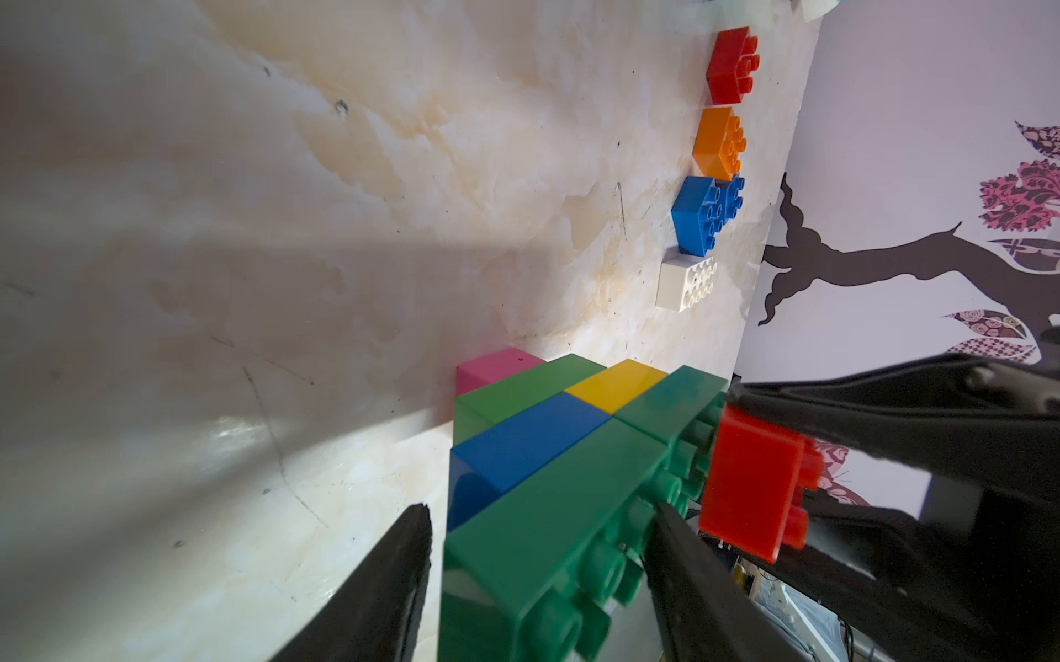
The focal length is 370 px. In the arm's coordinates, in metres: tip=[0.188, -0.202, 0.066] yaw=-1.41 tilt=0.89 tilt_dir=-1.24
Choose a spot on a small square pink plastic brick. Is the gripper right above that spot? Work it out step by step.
Small square pink plastic brick: pixel (491, 368)
Where the gripper would land: (533, 527)
Offset right in the picture ≈ 0.030 m, ignoring height (the point only appears left of the landing spot because of the viewpoint)
Offset up in the picture ≈ 0.016 m
Picture right, in the arm's axes = (cos(yaw), sin(yaw)) = (cos(-1.41), sin(-1.41)) = (0.160, -0.987)
Picture up, in the arm's axes = (-sin(yaw), cos(yaw)) = (0.987, 0.160)
Move = offset right * picture right + offset up * picture up = 0.030 * (0.160, -0.987) + 0.016 * (0.987, 0.160) = (0.021, -0.027) m
Goal = tip + move = (0.188, -0.202) + (0.021, -0.027) = (0.209, -0.229) m
Length of the move = sqrt(0.021^2 + (-0.027)^2) = 0.034 m
Lined up (within 0.02 m)? 0.034 >= 0.02, so no
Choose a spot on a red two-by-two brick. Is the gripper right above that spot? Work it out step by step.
Red two-by-two brick: pixel (767, 460)
Where the gripper would land: (533, 527)
Offset right in the picture ≈ 0.043 m
Offset up in the picture ≈ 0.015 m
Picture right, in the arm's axes = (cos(yaw), sin(yaw)) = (cos(-1.41), sin(-1.41)) = (0.160, -0.987)
Picture up, in the arm's axes = (-sin(yaw), cos(yaw)) = (0.987, 0.160)
Move = offset right * picture right + offset up * picture up = 0.043 * (0.160, -0.987) + 0.015 * (0.987, 0.160) = (0.022, -0.040) m
Goal = tip + move = (0.188, -0.202) + (0.022, -0.040) = (0.210, -0.242) m
Length of the move = sqrt(0.022^2 + (-0.040)^2) = 0.046 m
Lined up (within 0.02 m)? 0.046 >= 0.02, so no
